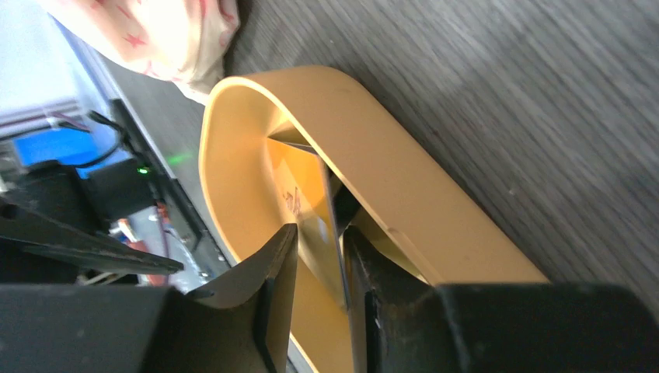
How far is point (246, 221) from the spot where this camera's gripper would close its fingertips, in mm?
46

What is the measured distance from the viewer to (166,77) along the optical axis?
152 mm

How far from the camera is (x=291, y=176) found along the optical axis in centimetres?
15.1

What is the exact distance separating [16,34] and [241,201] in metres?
0.562

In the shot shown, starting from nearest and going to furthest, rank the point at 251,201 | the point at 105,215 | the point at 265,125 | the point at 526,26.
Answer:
the point at 526,26 < the point at 265,125 < the point at 251,201 < the point at 105,215

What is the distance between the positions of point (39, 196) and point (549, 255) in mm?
389

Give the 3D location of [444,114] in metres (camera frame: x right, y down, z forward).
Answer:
(0.038, -0.025, 0.108)

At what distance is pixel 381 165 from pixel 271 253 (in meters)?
0.044

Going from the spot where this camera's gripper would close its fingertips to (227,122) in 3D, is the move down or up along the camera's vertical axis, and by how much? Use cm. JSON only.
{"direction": "up", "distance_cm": 4.8}

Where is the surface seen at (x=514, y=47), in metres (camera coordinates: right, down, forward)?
(0.049, -0.037, 0.086)

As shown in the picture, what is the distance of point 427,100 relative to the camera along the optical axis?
4.35 inches

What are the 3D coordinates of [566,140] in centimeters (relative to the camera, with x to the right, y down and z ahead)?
(6.2, -1.3, 8.6)

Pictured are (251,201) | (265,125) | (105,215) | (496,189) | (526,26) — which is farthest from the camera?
(105,215)

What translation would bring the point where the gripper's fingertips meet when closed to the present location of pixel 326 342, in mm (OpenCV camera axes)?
(4, 54, 10)

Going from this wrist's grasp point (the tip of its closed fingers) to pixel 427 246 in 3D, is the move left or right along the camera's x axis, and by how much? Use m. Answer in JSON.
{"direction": "right", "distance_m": 0.031}

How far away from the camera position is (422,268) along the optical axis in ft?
0.294

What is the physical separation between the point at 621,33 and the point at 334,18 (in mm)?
85

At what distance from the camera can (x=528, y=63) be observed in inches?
3.36

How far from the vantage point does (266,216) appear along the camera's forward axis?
0.179 metres

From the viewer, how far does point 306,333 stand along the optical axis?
0.518 ft

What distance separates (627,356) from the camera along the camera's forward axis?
3.0 centimetres

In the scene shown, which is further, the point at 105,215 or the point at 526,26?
the point at 105,215

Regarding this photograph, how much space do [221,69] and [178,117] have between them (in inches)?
4.64

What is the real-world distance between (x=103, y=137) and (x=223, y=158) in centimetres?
52.3

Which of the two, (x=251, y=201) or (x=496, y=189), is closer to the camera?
(x=496, y=189)

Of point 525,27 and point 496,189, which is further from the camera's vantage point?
point 496,189

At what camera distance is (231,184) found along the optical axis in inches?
6.66
